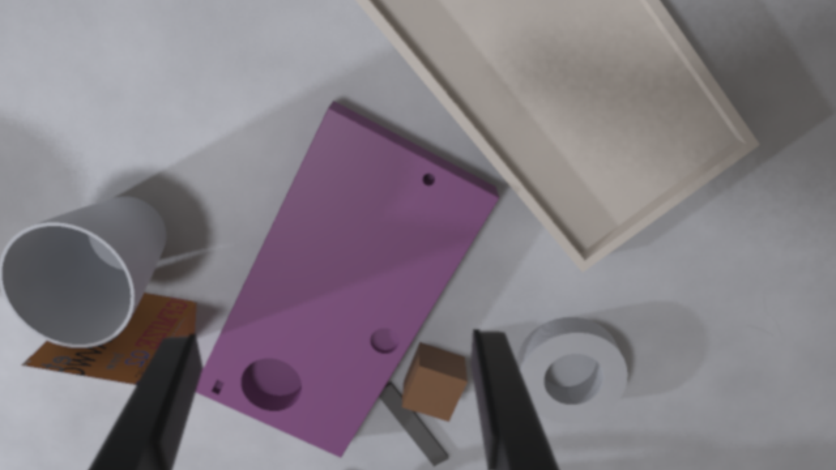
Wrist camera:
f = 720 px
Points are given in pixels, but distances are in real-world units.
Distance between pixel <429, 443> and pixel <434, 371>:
7 cm
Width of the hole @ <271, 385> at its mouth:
3 cm
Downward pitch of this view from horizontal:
71°
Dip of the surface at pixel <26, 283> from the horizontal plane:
83°
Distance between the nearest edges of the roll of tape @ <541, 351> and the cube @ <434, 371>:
3 cm
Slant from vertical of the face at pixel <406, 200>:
90°
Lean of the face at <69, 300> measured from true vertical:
8°
